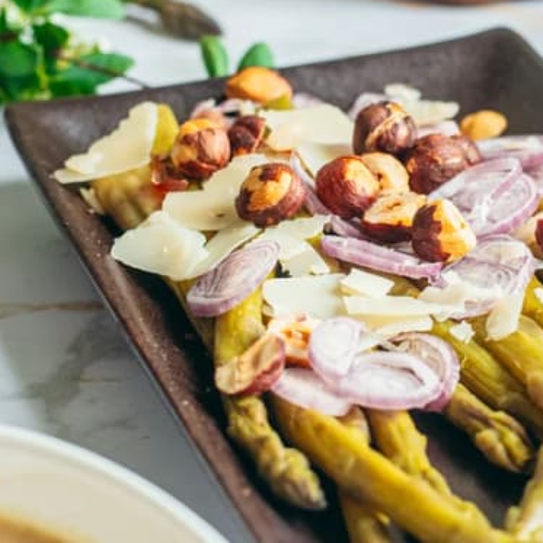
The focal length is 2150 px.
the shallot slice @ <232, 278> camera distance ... 19.1 in
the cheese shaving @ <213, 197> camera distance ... 20.3 in
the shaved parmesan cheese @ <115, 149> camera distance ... 21.2 in
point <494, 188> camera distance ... 20.4 in
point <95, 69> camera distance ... 23.5 in
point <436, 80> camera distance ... 23.6 in
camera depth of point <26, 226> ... 22.4 in
